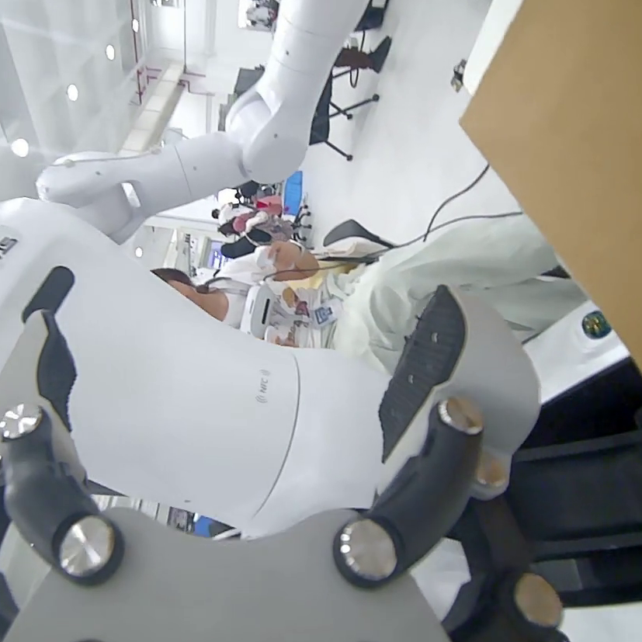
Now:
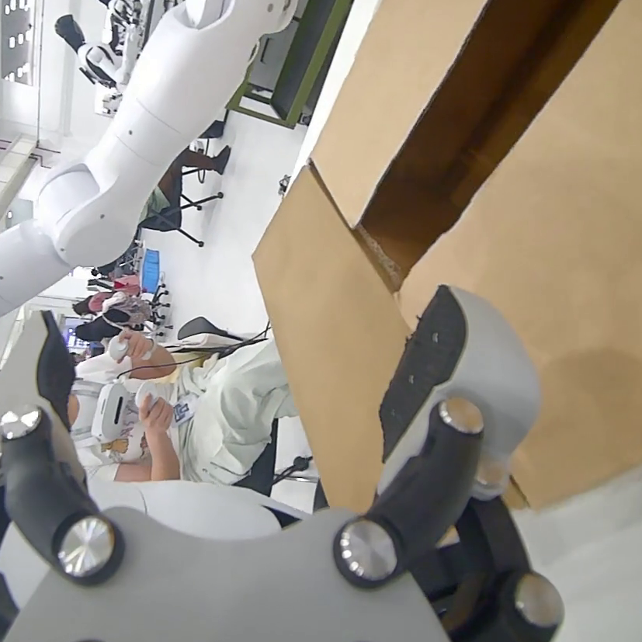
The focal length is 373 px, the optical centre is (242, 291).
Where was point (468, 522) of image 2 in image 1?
on the gripper
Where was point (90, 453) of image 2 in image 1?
[246, 338]
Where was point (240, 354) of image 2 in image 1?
[394, 254]
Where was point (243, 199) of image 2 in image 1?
[404, 98]
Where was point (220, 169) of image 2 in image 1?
[376, 66]
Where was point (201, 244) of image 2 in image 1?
[349, 157]
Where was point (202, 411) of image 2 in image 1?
[345, 315]
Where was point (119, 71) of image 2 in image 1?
out of view
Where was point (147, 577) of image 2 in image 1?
on the gripper
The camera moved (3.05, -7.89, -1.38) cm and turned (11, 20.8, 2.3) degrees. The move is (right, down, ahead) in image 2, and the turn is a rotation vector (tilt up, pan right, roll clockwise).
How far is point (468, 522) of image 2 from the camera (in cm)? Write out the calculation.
Same point in image 1: it moves with the camera, so can't triangulate
Depth ≈ 7.5 cm
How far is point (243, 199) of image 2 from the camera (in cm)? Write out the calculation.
Same point in image 1: (404, 98)
Lens distortion: too large to triangulate
Depth ≈ 265.1 cm
